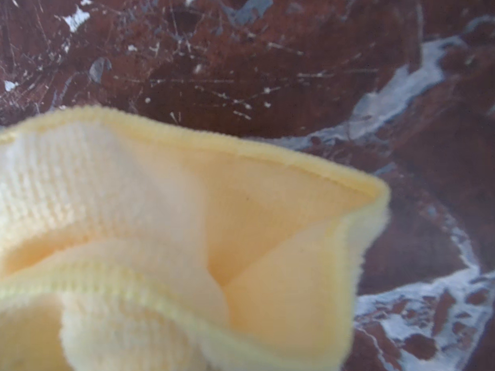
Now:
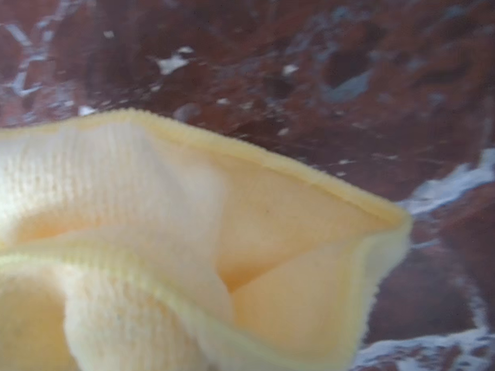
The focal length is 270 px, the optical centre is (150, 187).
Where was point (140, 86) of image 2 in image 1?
[52, 49]
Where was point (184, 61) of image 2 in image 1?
[88, 14]
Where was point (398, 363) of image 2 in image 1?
[382, 322]
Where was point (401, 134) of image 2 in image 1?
[323, 46]
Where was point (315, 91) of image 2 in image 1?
[221, 15]
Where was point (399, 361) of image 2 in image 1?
[383, 320]
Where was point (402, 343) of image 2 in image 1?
[381, 297]
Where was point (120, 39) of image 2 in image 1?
[26, 5]
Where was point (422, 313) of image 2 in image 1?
[396, 257]
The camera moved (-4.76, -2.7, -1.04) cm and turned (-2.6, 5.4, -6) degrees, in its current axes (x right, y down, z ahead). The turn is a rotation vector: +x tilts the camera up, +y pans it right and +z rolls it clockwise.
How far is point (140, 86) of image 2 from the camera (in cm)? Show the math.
Match in image 1: (52, 49)
Lens distortion: small, but non-square pixels can throw off triangulation
Depth by eye ≈ 13.5 cm
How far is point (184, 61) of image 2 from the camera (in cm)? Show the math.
Match in image 1: (88, 14)
Lens distortion: small, but non-square pixels can throw off triangulation
Depth by eye ≈ 12.7 cm
